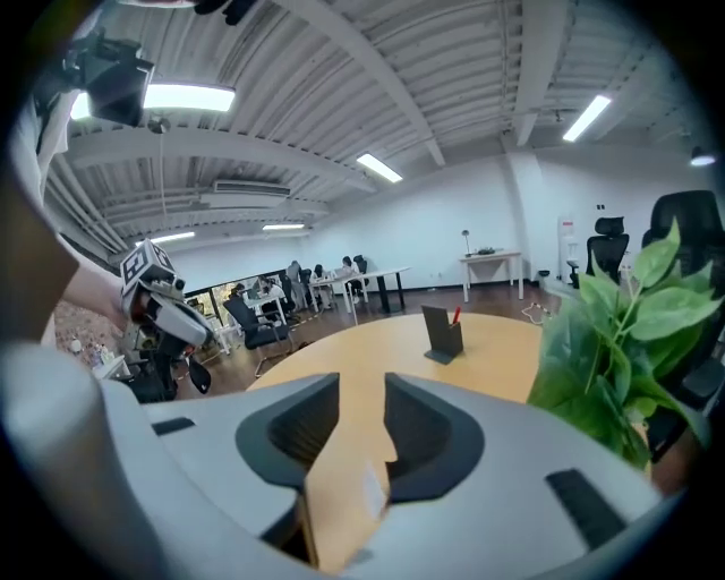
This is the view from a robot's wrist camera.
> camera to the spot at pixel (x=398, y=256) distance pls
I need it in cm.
About 419.0 centimetres from the camera.
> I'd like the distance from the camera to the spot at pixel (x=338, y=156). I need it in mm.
2658 millimetres, roughly.
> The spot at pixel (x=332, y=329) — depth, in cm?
301.6 centimetres, roughly.
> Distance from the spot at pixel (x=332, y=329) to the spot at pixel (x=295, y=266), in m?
The distance is about 2.667 metres.
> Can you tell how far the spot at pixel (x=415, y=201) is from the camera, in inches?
About 139.5 inches from the camera.
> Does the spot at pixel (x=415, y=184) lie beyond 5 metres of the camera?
no
